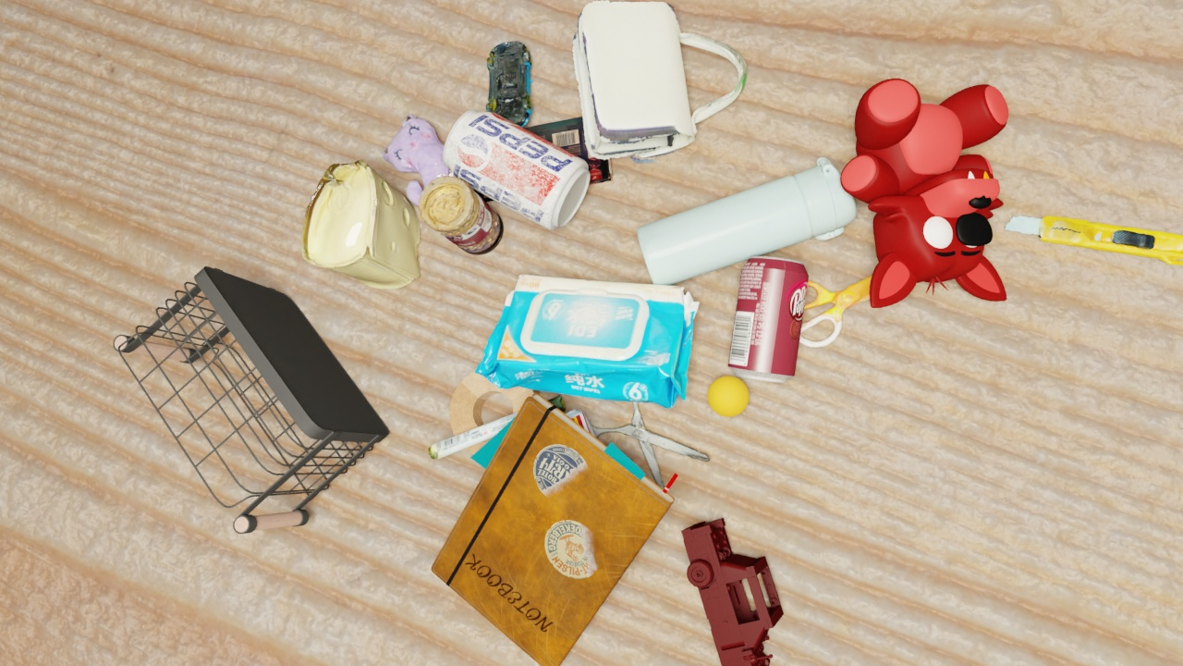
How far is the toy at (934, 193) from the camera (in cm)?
77.6
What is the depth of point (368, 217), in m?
0.842
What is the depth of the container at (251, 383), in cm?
85.5
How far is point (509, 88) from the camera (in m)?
0.903
